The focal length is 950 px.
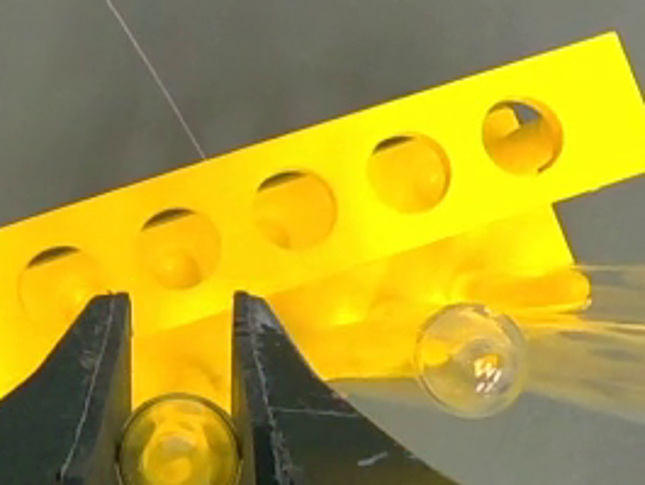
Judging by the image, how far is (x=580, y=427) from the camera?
349 mm

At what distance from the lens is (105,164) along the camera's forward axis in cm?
33.4

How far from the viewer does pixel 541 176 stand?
10.35 inches

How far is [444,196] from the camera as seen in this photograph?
0.257 m

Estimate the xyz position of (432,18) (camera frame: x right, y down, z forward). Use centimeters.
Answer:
(4.0, -8.4, 36.1)

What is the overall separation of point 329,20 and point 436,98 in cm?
10.7

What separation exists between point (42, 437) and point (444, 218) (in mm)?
182

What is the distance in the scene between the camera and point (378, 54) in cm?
35.6

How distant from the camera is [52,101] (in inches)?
13.16

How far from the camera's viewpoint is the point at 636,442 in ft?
1.155

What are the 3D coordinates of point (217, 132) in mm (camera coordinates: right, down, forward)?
(-38, -40, 343)

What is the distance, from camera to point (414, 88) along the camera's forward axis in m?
0.356

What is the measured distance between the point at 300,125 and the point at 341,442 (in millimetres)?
265

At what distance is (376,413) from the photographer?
339 millimetres

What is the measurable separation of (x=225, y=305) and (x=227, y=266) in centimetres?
1.0

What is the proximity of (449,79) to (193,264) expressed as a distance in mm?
152

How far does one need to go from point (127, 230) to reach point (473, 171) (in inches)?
3.65

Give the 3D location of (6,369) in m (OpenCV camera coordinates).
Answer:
(-0.080, 0.032, 0.234)
